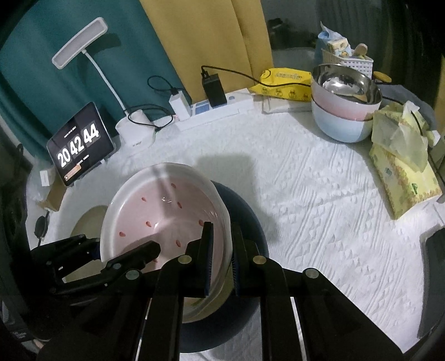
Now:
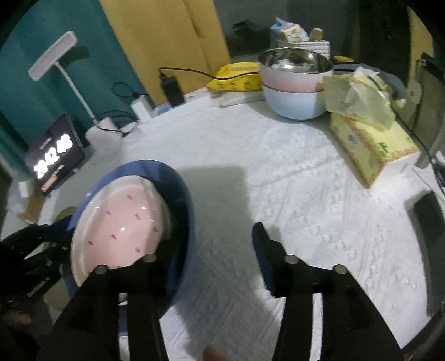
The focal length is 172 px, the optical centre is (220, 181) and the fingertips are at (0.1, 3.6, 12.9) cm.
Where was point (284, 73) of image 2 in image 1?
[338, 99]
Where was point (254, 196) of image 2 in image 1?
[300, 217]
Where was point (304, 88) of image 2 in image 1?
[354, 116]
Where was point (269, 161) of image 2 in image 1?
[313, 182]
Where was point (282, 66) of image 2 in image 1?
[332, 83]
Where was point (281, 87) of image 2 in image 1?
[333, 111]
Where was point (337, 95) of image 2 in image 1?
[385, 131]
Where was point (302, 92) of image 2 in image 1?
[352, 120]
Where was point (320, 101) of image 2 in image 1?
[366, 129]
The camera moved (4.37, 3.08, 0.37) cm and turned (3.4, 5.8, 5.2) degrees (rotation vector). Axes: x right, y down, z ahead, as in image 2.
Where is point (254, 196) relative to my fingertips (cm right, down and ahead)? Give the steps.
Match in image 1: (300, 217)
Lens distortion: too large to triangulate
Estimated depth ≈ 19.8 cm
Right of the camera = (x - centre x) × depth / focal length = (254 - 220) × 19.8 / 172 = 3.9 cm
Down from the camera = (y - centre y) × depth / focal length = (196 - 181) × 19.8 / 172 = 1.7 cm
Offset = (right, down, depth) - fingertips = (3.9, 1.7, 19.8) - (0.1, 3.6, 12.9) = (3.8, -1.9, 6.9) cm
Would the fingertips close on that exact spot? no
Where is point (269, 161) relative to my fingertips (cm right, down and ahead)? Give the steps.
Match in image 1: (313, 182)
Lens distortion: too large to triangulate
Estimated depth ≈ 22.3 cm
Right of the camera = (x - centre x) × depth / focal length = (269 - 220) × 22.3 / 172 = 6.4 cm
Down from the camera = (y - centre y) × depth / focal length = (161 - 181) × 22.3 / 172 = -2.6 cm
Offset = (right, down, depth) - fingertips = (6.4, -2.6, 22.3) - (0.1, 3.6, 12.9) = (6.3, -6.2, 9.4) cm
Would the fingertips close on that exact spot? no
